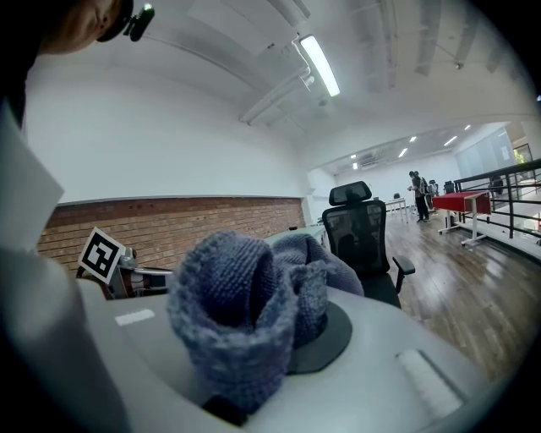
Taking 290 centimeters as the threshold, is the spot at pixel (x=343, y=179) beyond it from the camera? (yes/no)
yes
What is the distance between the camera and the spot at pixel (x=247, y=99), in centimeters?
approximately 175.2 centimeters
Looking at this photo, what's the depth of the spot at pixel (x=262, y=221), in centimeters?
approximately 206.6 centimeters
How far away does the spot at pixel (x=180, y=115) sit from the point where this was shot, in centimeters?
approximately 109.2 centimeters
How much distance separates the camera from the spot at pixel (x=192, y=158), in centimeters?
approximately 120.5 centimeters
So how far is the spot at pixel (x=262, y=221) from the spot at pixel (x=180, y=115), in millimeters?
approximately 1869 millimeters
